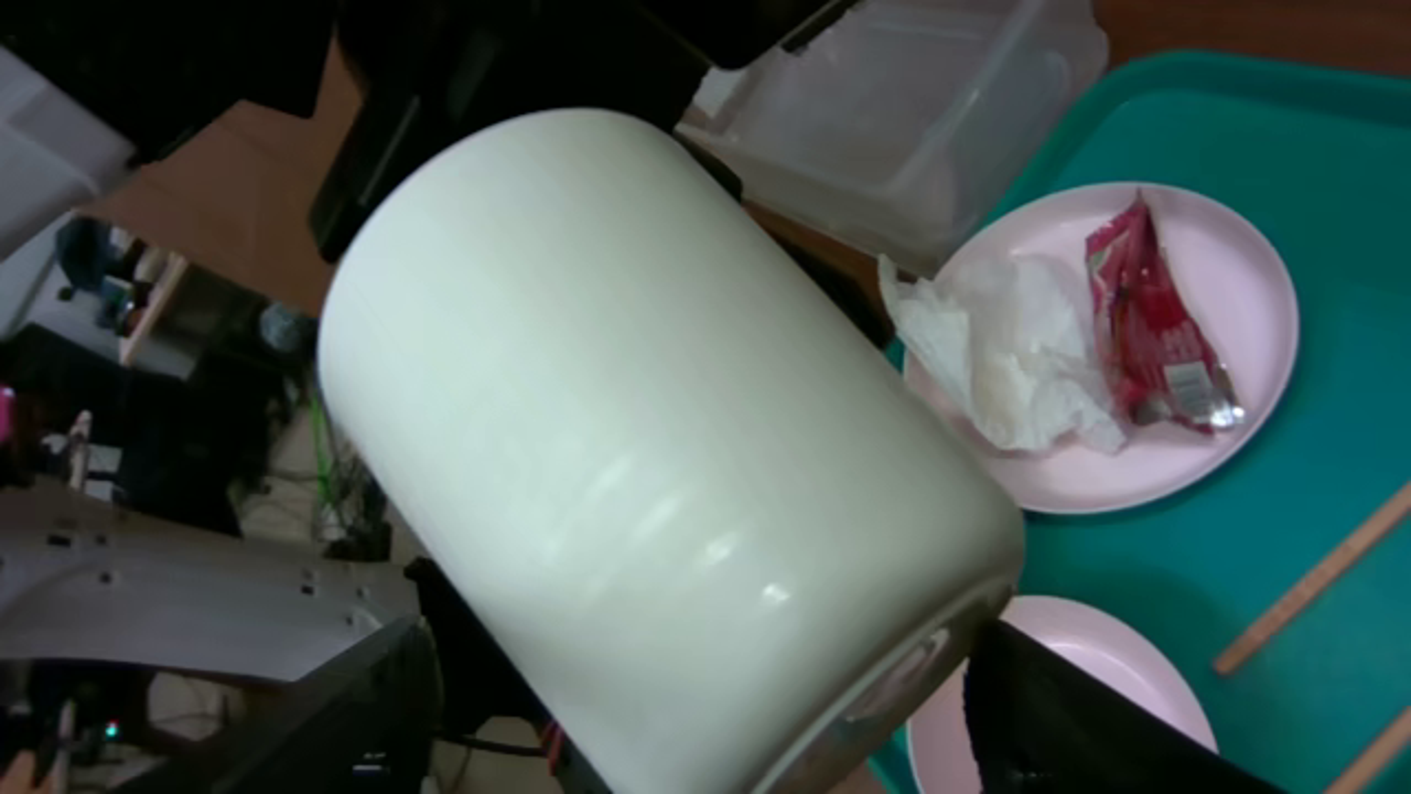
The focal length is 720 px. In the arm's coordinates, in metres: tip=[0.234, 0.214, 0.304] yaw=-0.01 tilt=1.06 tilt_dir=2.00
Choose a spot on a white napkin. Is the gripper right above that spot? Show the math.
White napkin: at (993, 320)
Spot straight below the gripper: (1123, 735)
Gap right in the picture: about -0.014 m
Gap up in the picture: about 0.218 m
Picture right, in the arm's axes = (cos(yaw), sin(yaw)) = (cos(-0.01), sin(-0.01)) = (1.000, -0.010)
Picture up, in the arm's axes = (-sin(yaw), cos(yaw)) = (0.010, 1.000)
Move = gap right * picture right + gap up * picture up = -0.014 * (1.000, -0.010) + 0.218 * (0.010, 1.000) = (-0.012, 0.218) m
New position = tip + move = (0.234, 0.214) + (-0.012, 0.218) = (0.222, 0.432) m
Length of the move = sqrt((-0.012)^2 + 0.218^2) = 0.218 m
Lined up (within 0.02 m)? 0.218 >= 0.02, so no
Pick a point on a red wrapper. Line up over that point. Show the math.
Red wrapper: at (1169, 378)
Spot straight below the gripper: (1123, 735)
Gap right in the picture: about 0.059 m
Gap up in the picture: about 0.155 m
Picture right, in the arm's axes = (cos(yaw), sin(yaw)) = (cos(-0.01), sin(-0.01)) = (1.000, -0.010)
Picture up, in the arm's axes = (-sin(yaw), cos(yaw)) = (0.010, 1.000)
Move = gap right * picture right + gap up * picture up = 0.059 * (1.000, -0.010) + 0.155 * (0.010, 1.000) = (0.061, 0.154) m
New position = tip + move = (0.234, 0.214) + (0.061, 0.154) = (0.295, 0.368) m
Length of the move = sqrt(0.061^2 + 0.154^2) = 0.166 m
Lined up before moving (within 0.02 m)? 0.166 >= 0.02, so no
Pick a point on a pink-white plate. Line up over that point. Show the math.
Pink-white plate: at (1070, 477)
Spot straight below the gripper: (1123, 735)
Gap right in the picture: about 0.005 m, after correcting for the viewing angle (in raw pixels, the point is left of the landing spot)
Gap up in the picture: about 0.119 m
Picture right, in the arm's axes = (cos(yaw), sin(yaw)) = (cos(-0.01), sin(-0.01)) = (1.000, -0.010)
Picture up, in the arm's axes = (-sin(yaw), cos(yaw)) = (0.010, 1.000)
Move = gap right * picture right + gap up * picture up = 0.005 * (1.000, -0.010) + 0.119 * (0.010, 1.000) = (0.006, 0.119) m
New position = tip + move = (0.234, 0.214) + (0.006, 0.119) = (0.240, 0.333) m
Length of the move = sqrt(0.006^2 + 0.119^2) = 0.119 m
Lined up before moving (within 0.02 m)? 0.119 >= 0.02, so no
